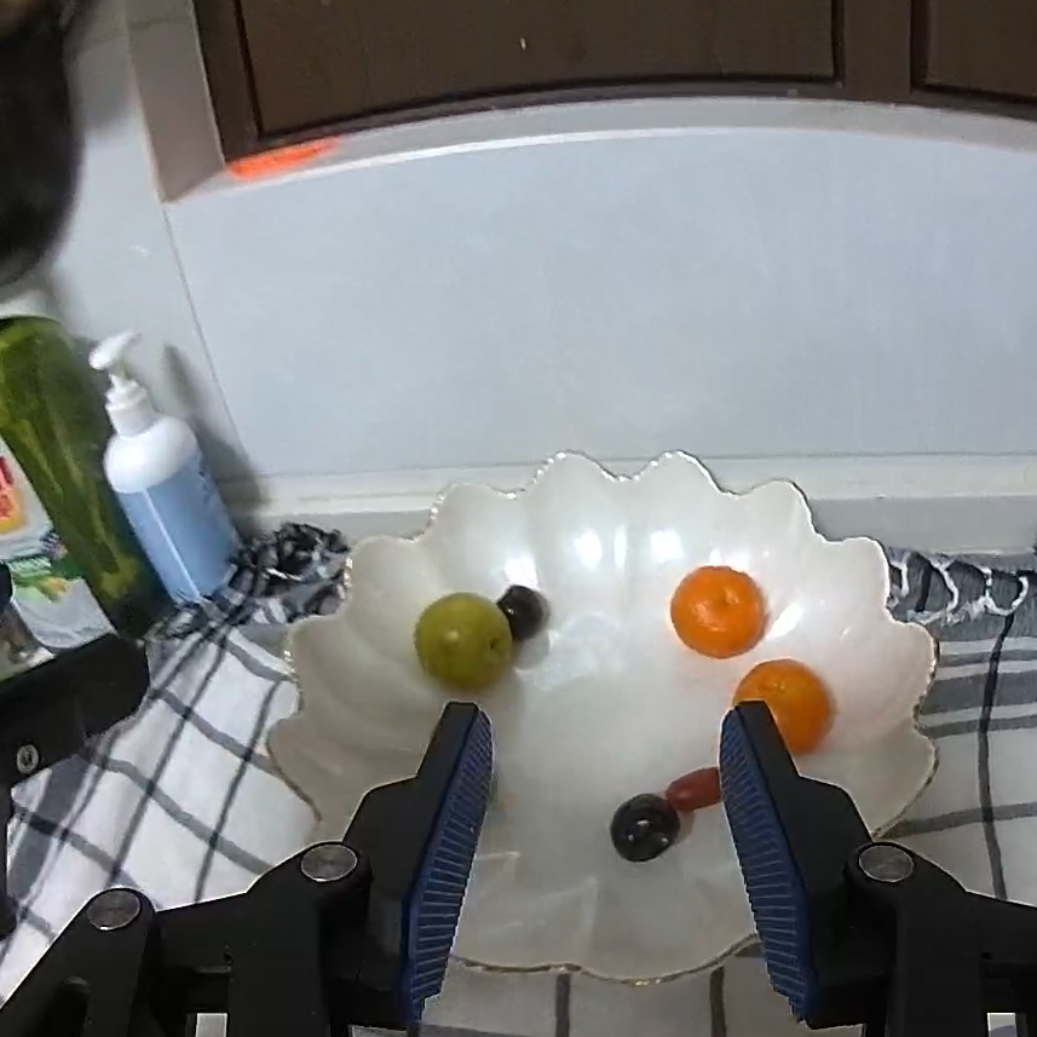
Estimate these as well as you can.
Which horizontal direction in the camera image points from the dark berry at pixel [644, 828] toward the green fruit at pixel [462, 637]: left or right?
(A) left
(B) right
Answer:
(A) left
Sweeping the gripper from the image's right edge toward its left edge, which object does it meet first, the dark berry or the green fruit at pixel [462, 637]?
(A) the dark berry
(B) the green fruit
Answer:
(A) the dark berry
